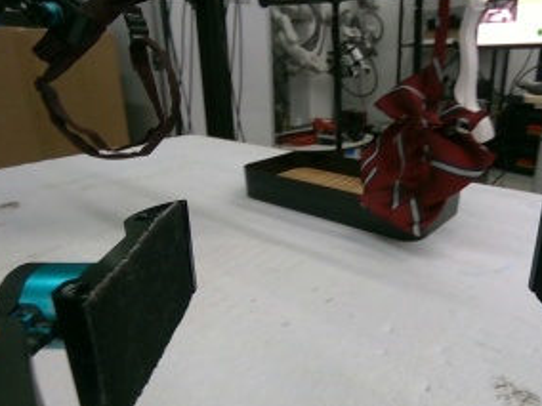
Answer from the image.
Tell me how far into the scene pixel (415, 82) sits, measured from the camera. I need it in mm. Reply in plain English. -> In this image, the depth of pixel (415, 82) is roughly 332 mm.
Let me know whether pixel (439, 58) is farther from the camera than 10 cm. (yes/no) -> yes
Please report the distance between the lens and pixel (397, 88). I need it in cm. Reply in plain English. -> The distance between the lens and pixel (397, 88) is 34.0 cm.
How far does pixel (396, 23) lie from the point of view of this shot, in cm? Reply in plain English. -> The distance from the camera to pixel (396, 23) is 303.0 cm.
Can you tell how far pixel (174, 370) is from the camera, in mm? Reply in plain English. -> The z-distance from the camera to pixel (174, 370) is 197 mm.
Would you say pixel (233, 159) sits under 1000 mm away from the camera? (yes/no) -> yes
